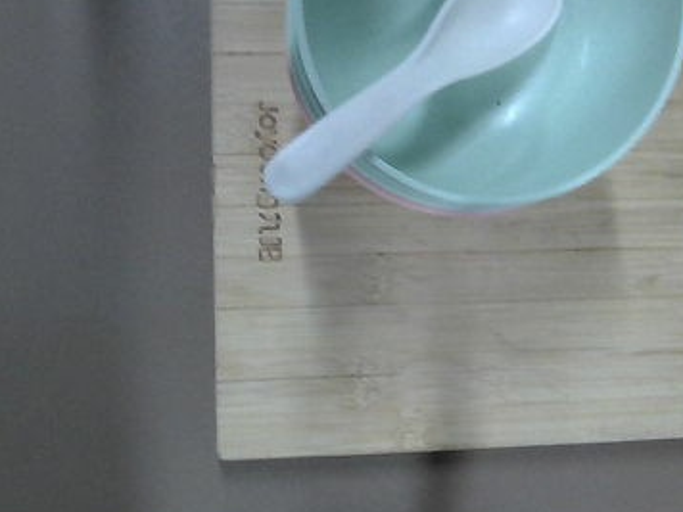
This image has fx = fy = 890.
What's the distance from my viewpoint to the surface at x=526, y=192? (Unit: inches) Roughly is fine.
~12 inches

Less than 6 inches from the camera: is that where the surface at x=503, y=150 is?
No

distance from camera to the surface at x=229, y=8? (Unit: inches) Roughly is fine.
~15 inches

